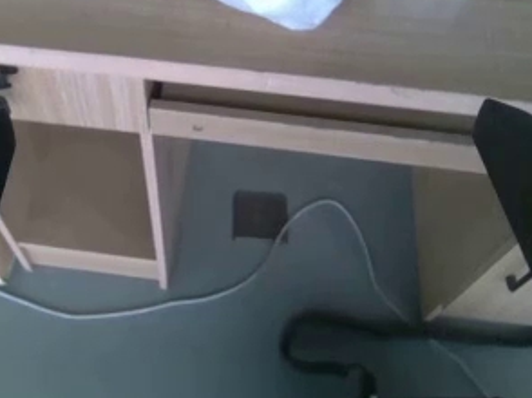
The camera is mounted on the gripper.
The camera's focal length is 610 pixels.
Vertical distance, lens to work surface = 402 mm
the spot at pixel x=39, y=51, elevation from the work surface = 0 mm
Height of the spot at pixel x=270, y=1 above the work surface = 75 mm
